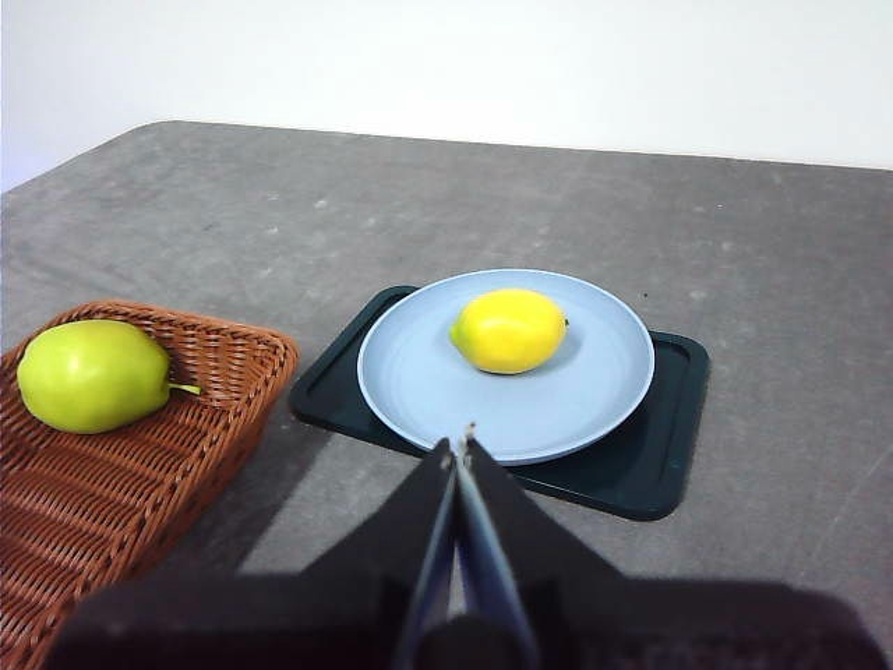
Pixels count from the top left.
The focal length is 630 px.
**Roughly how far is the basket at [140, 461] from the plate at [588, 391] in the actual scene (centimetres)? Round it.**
29 cm.

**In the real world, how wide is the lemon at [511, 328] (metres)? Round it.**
0.07 m.

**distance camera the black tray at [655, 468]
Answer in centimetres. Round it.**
37 cm.

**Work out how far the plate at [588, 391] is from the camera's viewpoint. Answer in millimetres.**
416 mm.

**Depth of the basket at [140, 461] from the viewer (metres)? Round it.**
0.41 m.

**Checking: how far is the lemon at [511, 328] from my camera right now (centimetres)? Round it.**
40 cm.

